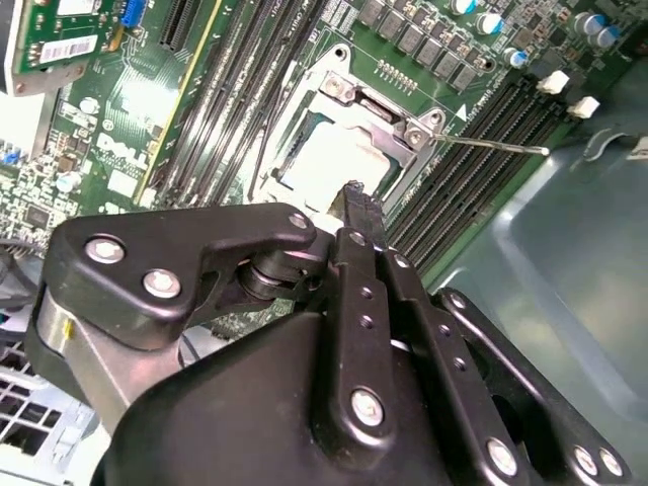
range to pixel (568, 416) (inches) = 3.6
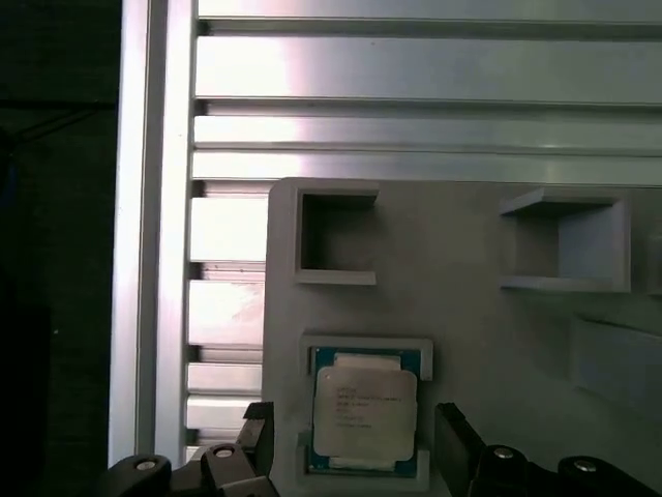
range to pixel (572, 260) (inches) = 7.0
